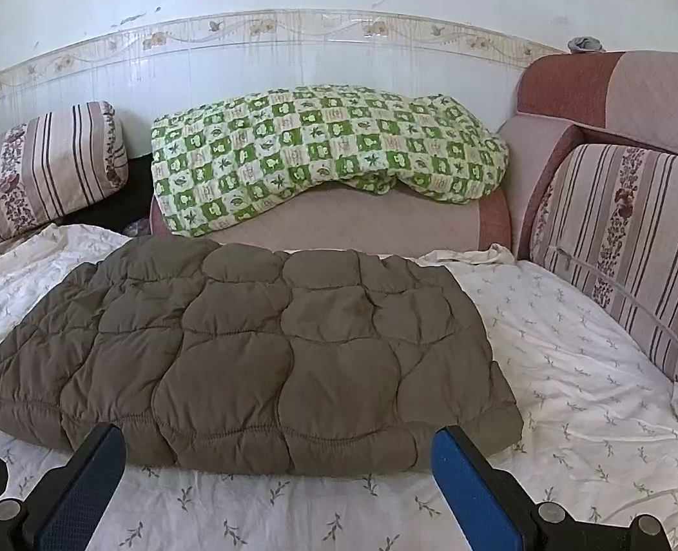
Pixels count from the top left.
(1) Which is closer to where the photo was taken from, point column 597, row 186 or point column 535, row 432?
Solution: point column 535, row 432
(2) Which is closer to where the photo was taken from, point column 161, row 290 or point column 439, row 426?
Solution: point column 439, row 426
(3) Which is closer to where the photo was taken from, point column 277, row 314 or point column 40, row 133?
Solution: point column 277, row 314
(4) how far away is point column 425, row 57 from the camera in this shot
Answer in cm. Just the number.
Solution: 97
(5) What distance separates point column 161, row 290 from point column 425, row 57 in cm? Just the number.
Solution: 96
